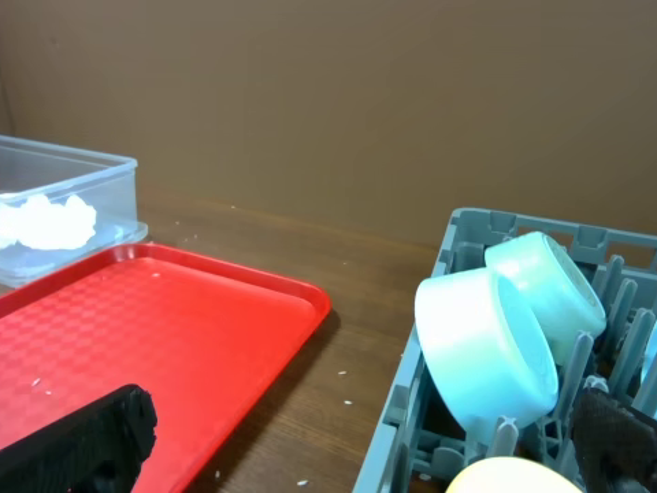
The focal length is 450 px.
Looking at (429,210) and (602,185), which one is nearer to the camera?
(602,185)

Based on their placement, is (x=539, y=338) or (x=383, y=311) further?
(x=383, y=311)

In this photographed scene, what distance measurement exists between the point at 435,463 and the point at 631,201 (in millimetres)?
413

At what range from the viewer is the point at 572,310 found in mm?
322

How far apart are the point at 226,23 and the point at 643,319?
634mm

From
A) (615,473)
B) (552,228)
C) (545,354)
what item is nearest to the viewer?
(615,473)

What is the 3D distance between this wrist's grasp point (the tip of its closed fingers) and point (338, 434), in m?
0.26

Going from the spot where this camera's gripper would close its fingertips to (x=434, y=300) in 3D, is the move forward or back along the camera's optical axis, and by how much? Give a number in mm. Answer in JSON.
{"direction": "forward", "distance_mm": 185}

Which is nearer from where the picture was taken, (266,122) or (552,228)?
(552,228)

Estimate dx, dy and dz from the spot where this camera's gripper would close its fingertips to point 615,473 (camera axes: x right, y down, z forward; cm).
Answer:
(4.6, 0.7, -1.7)

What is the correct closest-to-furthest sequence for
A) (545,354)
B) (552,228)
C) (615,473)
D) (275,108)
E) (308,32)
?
(615,473) < (545,354) < (552,228) < (308,32) < (275,108)

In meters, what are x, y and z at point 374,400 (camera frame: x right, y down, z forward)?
(0.038, 0.127, 0.363)

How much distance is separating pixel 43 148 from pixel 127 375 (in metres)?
0.45

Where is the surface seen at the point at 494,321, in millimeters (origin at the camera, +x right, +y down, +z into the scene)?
(98, 44, 254)

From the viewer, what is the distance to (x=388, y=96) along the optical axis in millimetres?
587

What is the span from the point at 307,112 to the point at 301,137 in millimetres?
38

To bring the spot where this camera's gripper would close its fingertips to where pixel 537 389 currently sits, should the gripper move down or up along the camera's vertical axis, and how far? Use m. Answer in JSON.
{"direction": "down", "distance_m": 0.048}

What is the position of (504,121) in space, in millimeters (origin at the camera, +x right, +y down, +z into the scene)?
(219, -156, 534)

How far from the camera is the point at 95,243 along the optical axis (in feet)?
1.90

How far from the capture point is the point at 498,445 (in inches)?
8.87

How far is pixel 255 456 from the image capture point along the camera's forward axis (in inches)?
12.29

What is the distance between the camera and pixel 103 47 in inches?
29.98

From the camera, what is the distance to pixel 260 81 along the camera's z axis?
0.66 m

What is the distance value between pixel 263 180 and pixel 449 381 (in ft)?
1.75

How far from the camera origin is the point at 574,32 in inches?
18.49

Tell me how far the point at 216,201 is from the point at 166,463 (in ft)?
1.73

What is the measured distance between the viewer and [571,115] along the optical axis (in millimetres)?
499
